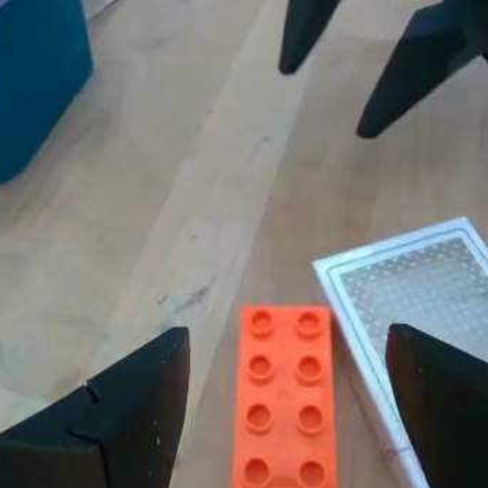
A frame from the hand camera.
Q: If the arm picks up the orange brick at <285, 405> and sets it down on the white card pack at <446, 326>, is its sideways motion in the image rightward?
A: Yes
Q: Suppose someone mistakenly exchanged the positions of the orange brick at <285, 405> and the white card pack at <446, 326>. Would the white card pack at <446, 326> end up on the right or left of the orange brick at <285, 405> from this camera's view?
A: Left
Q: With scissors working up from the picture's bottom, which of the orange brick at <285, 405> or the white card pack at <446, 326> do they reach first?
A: The orange brick
